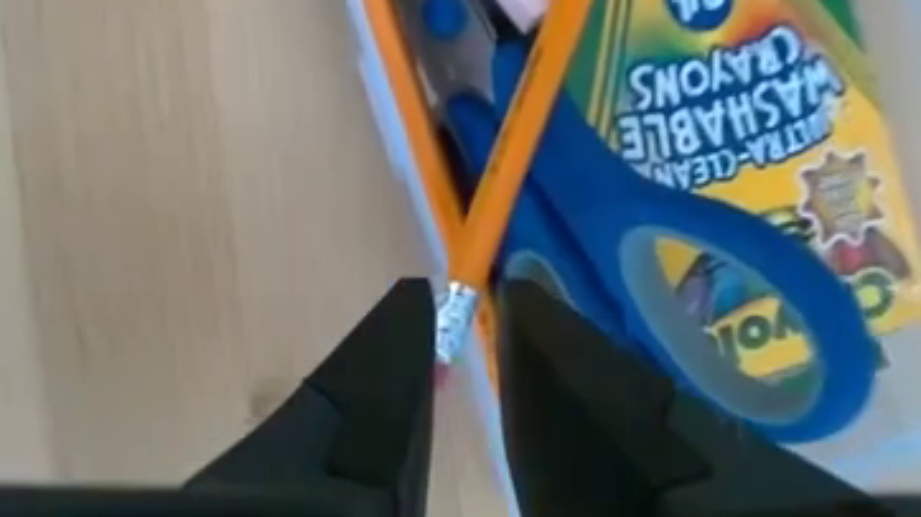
**In the wrist view, how should the gripper be shifted to sit in line with the orange pencil near (x=543, y=77)?**
Right by 21 millimeters, up by 19 millimeters

**How far ahead of your fingertips is the orange pencil near (x=543, y=77), counting only the way the gripper faces?**
63 millimeters

